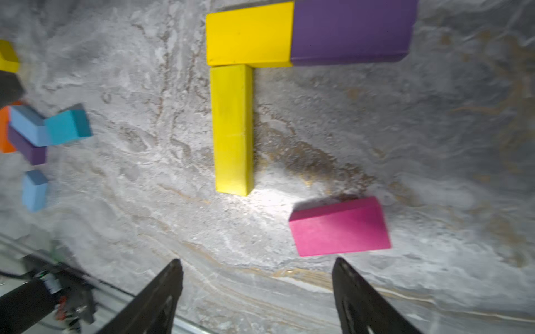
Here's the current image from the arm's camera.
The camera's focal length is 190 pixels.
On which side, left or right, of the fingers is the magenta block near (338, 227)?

right

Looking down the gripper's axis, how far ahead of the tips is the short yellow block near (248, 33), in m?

approximately 0.081 m

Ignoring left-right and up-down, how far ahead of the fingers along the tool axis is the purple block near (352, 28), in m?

approximately 0.059 m

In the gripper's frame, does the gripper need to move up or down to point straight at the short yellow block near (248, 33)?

up

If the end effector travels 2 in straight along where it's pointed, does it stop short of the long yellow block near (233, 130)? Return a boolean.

true

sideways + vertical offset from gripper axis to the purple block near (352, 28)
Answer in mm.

right 49 mm, up 103 mm

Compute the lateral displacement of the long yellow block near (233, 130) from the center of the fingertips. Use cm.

left 2.1 cm

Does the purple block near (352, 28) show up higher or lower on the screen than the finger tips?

higher

